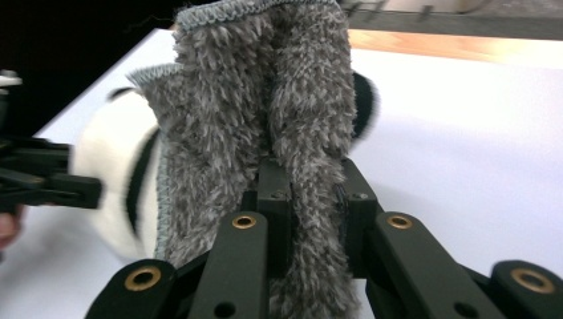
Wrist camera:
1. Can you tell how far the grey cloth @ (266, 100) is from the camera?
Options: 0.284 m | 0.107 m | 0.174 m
0.107 m
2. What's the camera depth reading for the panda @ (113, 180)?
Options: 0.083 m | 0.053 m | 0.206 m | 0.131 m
0.206 m
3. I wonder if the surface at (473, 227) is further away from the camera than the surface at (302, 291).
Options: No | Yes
Yes
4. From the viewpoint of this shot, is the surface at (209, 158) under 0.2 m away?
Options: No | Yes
Yes
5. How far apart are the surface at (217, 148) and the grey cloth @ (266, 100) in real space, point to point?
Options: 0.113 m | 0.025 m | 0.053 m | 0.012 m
0.025 m
